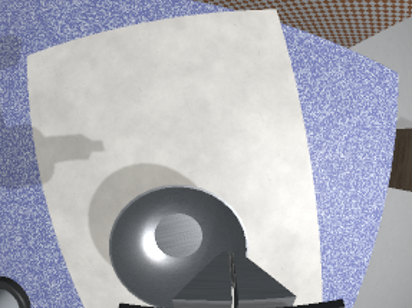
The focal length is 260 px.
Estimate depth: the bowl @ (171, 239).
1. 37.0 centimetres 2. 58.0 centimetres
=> 1. 37.0 centimetres
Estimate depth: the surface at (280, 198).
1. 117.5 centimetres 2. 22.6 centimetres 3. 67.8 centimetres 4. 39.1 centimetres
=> 4. 39.1 centimetres
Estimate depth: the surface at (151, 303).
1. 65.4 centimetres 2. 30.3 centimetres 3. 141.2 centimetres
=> 2. 30.3 centimetres
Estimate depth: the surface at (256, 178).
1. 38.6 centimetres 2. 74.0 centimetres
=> 1. 38.6 centimetres
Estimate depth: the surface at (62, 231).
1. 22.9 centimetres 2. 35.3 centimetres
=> 2. 35.3 centimetres
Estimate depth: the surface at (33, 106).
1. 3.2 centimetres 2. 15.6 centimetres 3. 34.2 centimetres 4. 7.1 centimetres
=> 3. 34.2 centimetres
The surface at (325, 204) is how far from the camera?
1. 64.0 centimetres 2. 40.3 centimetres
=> 2. 40.3 centimetres
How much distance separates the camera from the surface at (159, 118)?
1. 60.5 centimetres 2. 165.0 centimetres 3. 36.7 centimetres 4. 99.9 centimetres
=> 3. 36.7 centimetres
